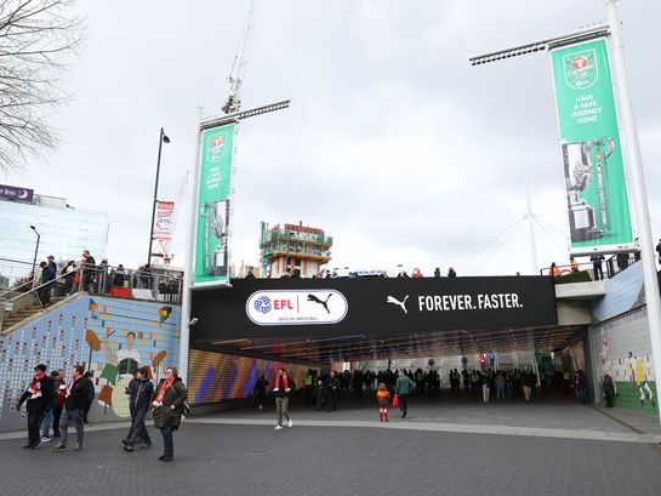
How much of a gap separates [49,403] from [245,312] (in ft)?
30.0

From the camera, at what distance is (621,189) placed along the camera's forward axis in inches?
547

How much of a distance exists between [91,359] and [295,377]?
18.8m

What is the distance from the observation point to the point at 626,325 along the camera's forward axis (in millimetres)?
18832

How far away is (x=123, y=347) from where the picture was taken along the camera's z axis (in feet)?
62.8

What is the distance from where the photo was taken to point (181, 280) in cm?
2182

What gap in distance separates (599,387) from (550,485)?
17379 millimetres

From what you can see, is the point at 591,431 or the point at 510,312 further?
the point at 510,312

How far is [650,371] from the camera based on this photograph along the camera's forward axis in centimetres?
1685

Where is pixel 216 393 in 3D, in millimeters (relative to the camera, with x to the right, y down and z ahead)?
(-4798, 6126, 23027)

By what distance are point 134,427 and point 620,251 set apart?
1209 cm

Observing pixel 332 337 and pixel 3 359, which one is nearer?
pixel 3 359

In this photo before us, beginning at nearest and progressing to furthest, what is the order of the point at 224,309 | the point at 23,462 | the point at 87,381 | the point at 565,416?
the point at 23,462 < the point at 87,381 < the point at 565,416 < the point at 224,309

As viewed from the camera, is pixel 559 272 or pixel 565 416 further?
pixel 559 272

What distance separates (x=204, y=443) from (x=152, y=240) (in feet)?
60.1

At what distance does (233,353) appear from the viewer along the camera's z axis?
80.3 feet

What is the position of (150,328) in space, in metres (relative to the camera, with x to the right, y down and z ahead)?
(-6.61, 2.95, 20.18)

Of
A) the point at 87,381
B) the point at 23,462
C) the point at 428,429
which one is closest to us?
the point at 23,462

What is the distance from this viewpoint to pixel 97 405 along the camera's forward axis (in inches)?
709

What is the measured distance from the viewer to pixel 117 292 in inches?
767

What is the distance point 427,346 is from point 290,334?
39.2 feet

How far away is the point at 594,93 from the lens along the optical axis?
14.3 m

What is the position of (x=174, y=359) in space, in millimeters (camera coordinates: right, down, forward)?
(-5944, 4241, 20803)
